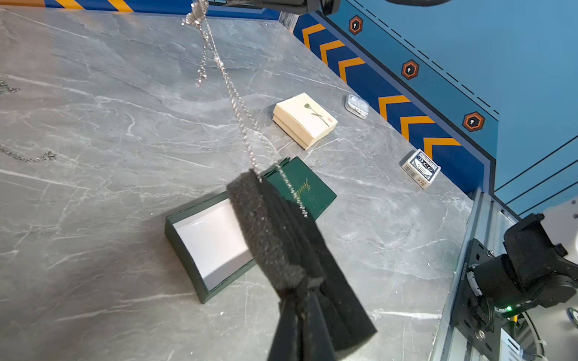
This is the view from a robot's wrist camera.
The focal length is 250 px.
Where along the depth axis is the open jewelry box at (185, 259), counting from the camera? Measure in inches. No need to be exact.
I'd estimate 10 inches.
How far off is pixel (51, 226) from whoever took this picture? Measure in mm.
The camera is 244 millimeters from pixel (51, 226).
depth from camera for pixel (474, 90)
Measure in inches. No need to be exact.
I'd say 22 inches.
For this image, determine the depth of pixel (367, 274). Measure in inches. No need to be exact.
Roughly 14 inches.
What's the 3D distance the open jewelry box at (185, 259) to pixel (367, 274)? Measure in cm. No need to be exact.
They're about 23 centimeters apart.
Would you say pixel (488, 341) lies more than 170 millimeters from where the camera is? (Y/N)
Y
